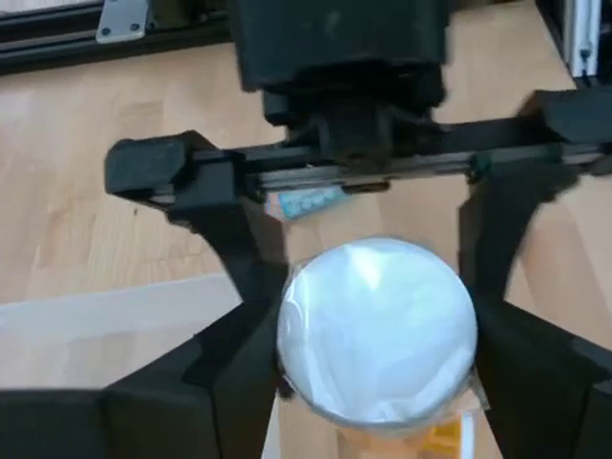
[request] In the real world, how wide is the white round cap?
[reply] That'd be about 4.4 centimeters.
[request] depth from camera for the white round cap
[reply] Approximately 9.0 centimeters.
